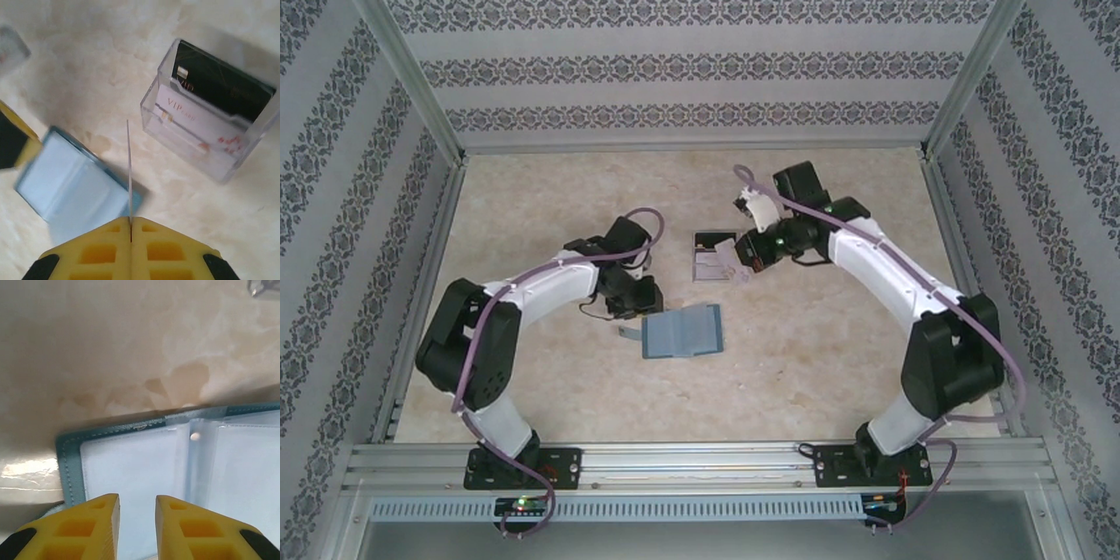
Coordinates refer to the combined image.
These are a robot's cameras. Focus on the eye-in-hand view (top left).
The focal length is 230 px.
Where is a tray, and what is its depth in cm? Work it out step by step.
Location: (218, 111)
Edges: (151, 84), (261, 139)
Size in the image = sqrt((261 - 151)^2 + (139 - 84)^2) = 123 px
Actual size: about 10.4 cm
Distance from the camera = focal length * actual size / size in the image = 230 * 10.4 / 123 = 19.4 cm
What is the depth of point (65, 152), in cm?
28.8
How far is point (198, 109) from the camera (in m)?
0.197
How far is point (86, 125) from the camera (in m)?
0.289
